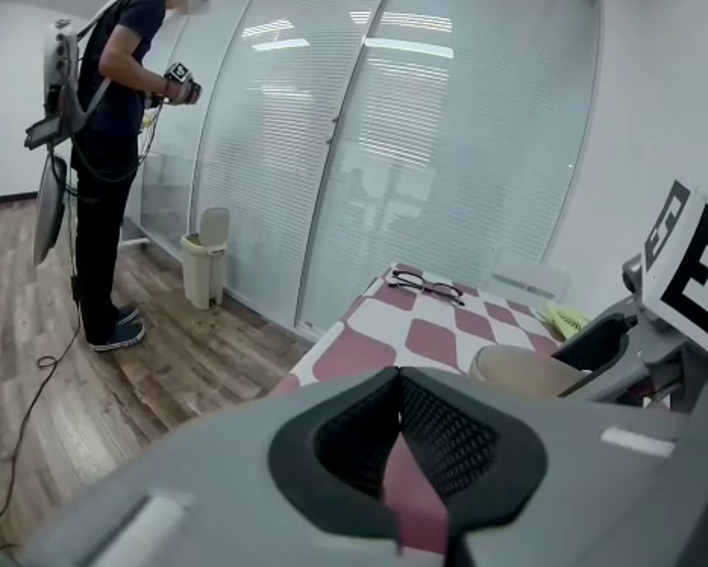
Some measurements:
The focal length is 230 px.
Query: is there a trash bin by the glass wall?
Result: Yes, there is.
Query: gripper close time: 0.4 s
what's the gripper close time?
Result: The gripper close time is 0.4 s.
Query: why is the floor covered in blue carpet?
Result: It isn't blue carpet; the floor has a brown wood-plank look.
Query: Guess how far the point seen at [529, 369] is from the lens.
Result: ~148 mm
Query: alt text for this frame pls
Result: Wrist-camera view of a gripper near a checkered tabletop, with a person standing by a frosted glass partition.
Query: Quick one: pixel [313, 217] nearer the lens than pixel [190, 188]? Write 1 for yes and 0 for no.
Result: 1
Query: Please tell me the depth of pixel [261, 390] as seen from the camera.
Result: ~986 mm
